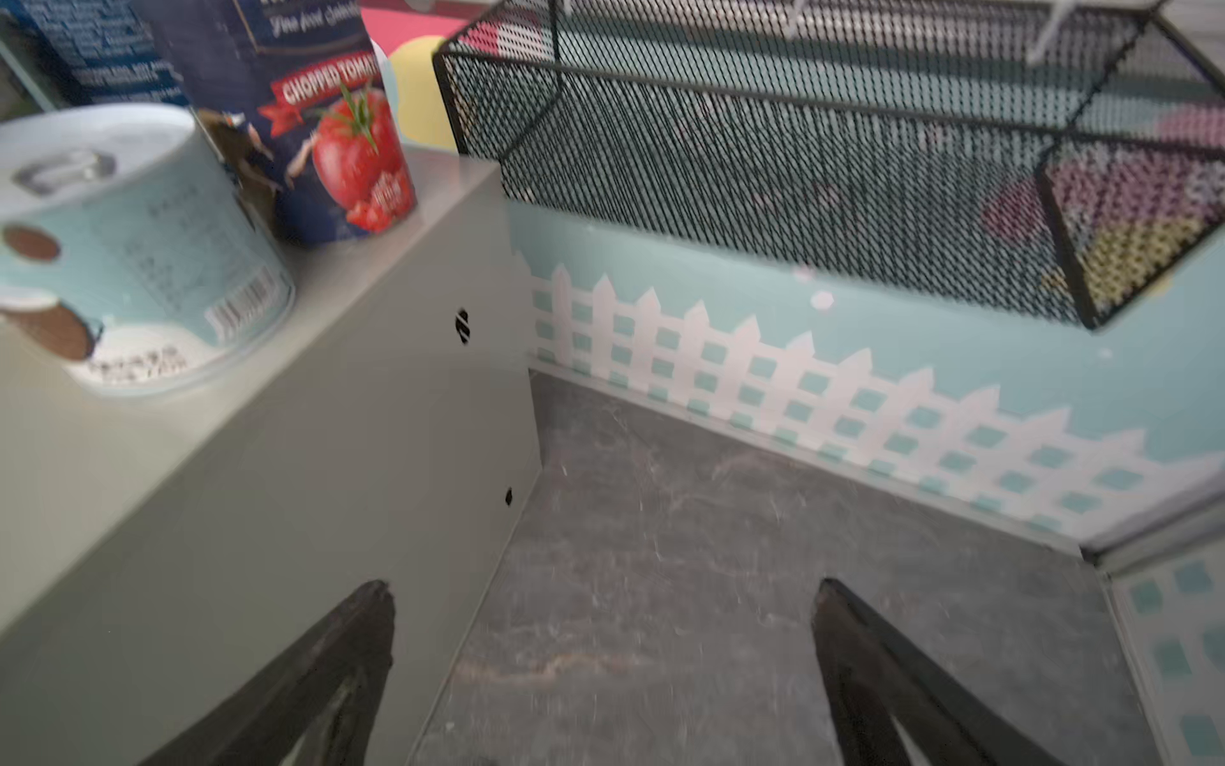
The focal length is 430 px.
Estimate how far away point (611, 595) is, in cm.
43.9
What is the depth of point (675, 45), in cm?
32.7
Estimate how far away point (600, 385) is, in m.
0.64
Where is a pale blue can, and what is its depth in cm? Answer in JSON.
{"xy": [133, 252], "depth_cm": 12.5}
